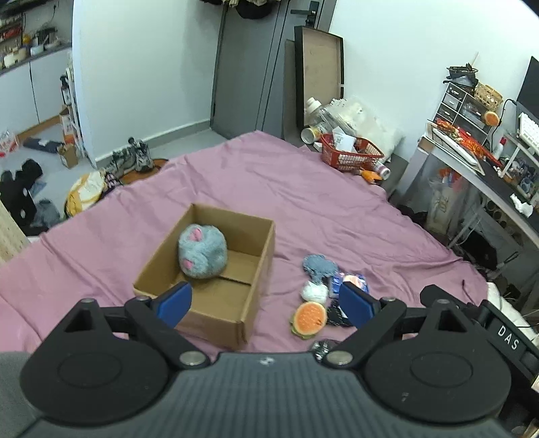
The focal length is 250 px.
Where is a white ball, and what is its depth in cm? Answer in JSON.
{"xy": [314, 291], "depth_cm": 38.6}
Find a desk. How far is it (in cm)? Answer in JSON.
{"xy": [477, 178], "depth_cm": 46.3}
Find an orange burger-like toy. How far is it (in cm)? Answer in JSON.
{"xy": [309, 318], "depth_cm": 35.6}
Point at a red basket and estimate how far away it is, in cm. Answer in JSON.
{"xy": [350, 155], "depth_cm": 71.7}
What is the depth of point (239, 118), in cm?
156.1
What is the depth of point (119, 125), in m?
1.204
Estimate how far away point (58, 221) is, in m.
0.924
